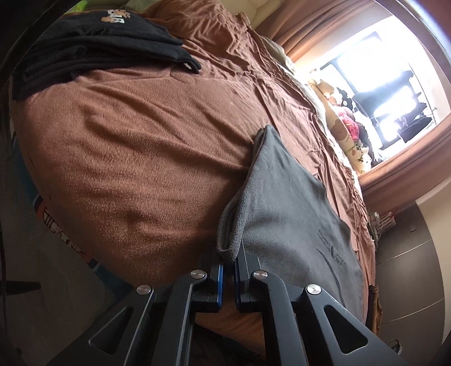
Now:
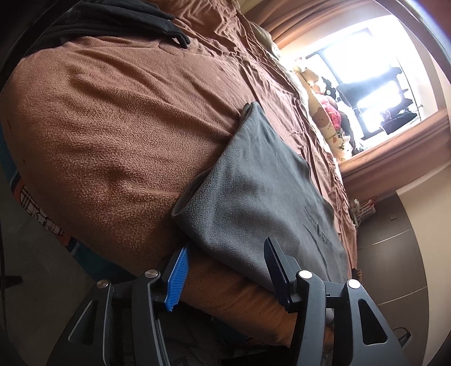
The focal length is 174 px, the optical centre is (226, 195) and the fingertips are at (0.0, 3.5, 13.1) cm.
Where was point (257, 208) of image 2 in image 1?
[270, 239]
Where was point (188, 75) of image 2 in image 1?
[200, 105]
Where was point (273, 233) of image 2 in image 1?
[285, 262]
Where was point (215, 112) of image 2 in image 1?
[228, 142]
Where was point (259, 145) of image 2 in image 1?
[273, 173]
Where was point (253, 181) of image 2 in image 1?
[269, 211]
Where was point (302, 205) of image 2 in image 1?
[316, 229]
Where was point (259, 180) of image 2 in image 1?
[275, 210]
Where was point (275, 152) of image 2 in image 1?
[289, 177]
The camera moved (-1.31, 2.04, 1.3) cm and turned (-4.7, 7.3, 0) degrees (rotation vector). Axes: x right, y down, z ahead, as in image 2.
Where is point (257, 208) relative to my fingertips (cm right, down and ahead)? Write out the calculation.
In image 1: (270, 239)
Lens distortion: too large to triangulate
Depth ≈ 17.2 cm
Right of the camera = (x - centre x) * depth / focal length = (257 - 226) * 17.2 / 174 = 3.1 cm
Down from the camera = (y - centre y) * depth / focal length = (208 - 195) * 17.2 / 174 = 1.3 cm
From the fingertips = (right, down, depth) - fingertips = (3.1, 1.3, 17.2) - (0.0, 3.5, 13.1) = (3.1, -2.2, 4.1) cm
Between the fingers? no
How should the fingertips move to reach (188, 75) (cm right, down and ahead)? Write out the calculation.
In image 1: (200, 105)
Lens distortion: too large to triangulate
Depth ≈ 20.9 cm
Right of the camera ≈ -5.6 cm
Down from the camera ≈ -17.8 cm
From the fingertips = (right, down, depth) - fingertips = (-5.6, -17.8, 20.9) - (0.0, 3.5, 13.1) = (-5.6, -21.3, 7.8) cm
Between the fingers? no
